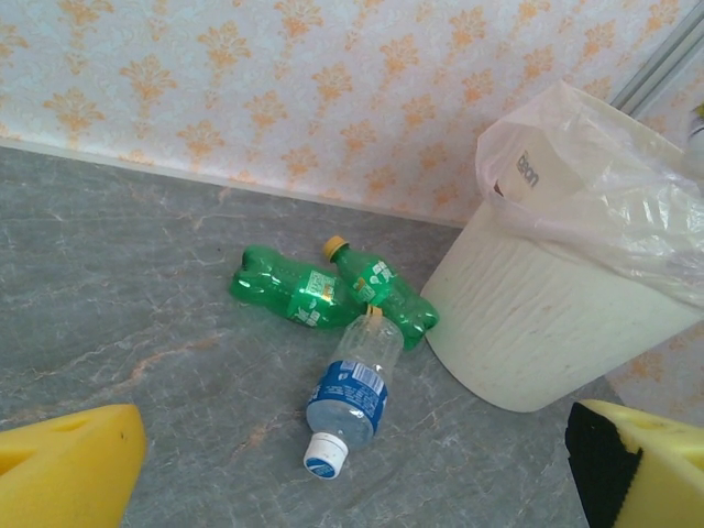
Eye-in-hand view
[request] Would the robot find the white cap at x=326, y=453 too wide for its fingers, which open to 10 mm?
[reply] yes
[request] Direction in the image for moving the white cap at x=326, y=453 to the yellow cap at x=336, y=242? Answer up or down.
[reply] up
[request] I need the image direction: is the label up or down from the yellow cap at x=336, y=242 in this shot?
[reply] down
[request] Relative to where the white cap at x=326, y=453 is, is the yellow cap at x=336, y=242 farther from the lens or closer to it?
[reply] farther
